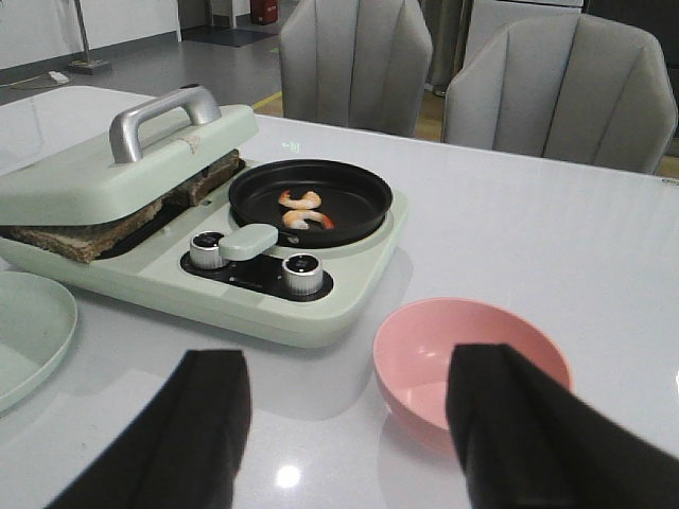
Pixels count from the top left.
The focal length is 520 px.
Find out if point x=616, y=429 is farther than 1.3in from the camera Yep.
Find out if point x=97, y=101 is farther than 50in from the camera Nope.
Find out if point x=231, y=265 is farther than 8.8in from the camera Yep.
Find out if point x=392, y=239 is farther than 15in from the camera Yep.
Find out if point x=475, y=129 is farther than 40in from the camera Yep.
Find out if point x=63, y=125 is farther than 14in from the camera Yep.
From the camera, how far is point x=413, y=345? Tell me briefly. Point x=413, y=345 is at a depth of 16.0in.
